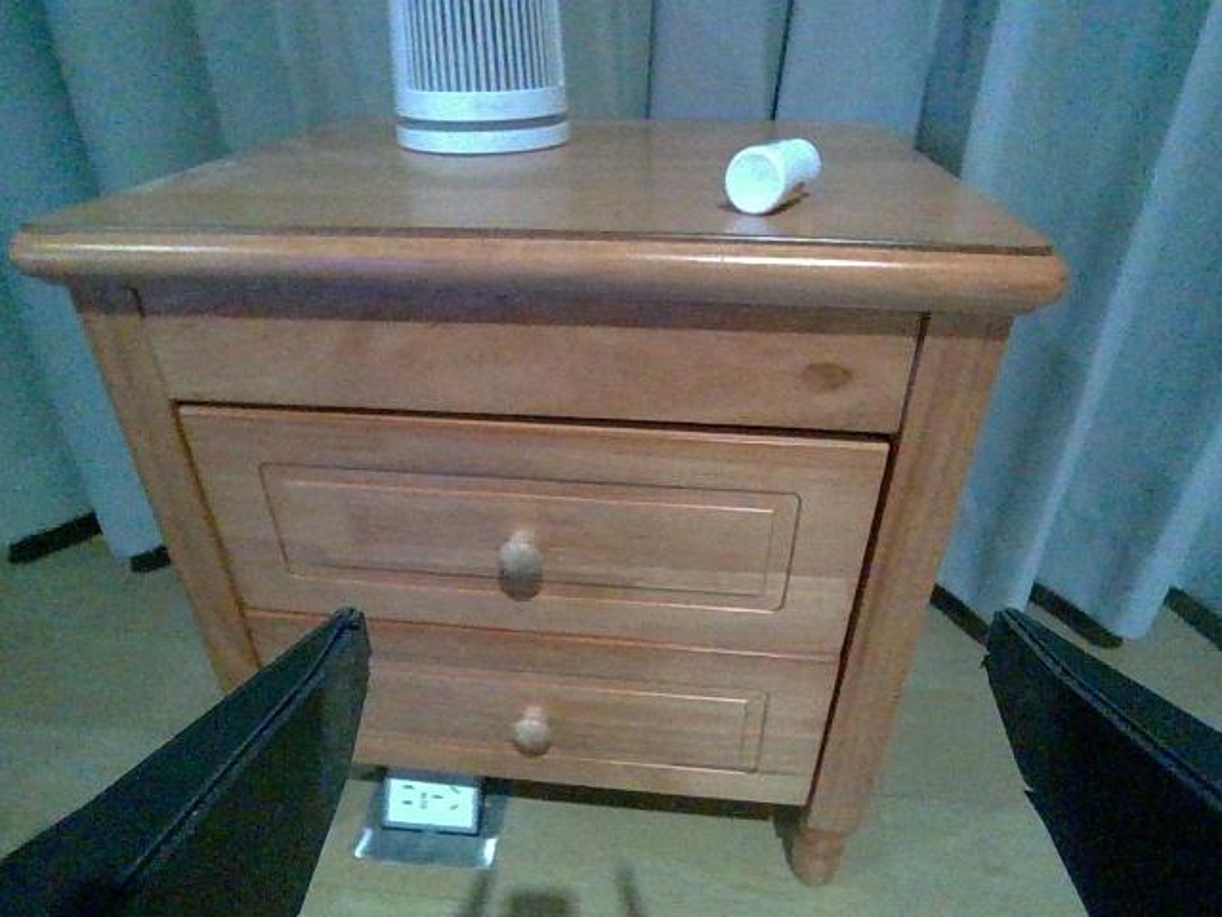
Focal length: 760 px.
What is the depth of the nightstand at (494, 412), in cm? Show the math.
Real size ≈ 45.9 cm
Opposite edges: (75, 298), (948, 536)
Size in pixels = √((948 - 75)² + (536 - 298)²) = 905 px
Depth = focal length · real size / size in pixels = 760 · 45.9 / 905 = 38.5 cm
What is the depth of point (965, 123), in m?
0.582
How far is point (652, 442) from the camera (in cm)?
38.4
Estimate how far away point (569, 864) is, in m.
0.608
